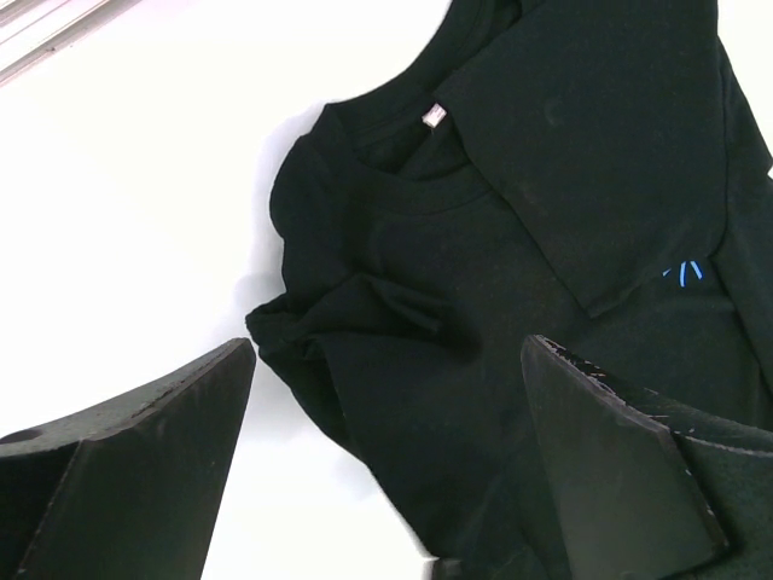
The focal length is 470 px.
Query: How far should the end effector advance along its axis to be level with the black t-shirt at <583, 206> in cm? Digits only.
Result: 16.2
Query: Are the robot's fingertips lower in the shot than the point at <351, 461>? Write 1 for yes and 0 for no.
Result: 0
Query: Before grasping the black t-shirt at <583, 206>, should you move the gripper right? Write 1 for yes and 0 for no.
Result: 1
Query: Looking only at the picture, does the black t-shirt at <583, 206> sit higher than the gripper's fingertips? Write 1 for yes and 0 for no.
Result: 1
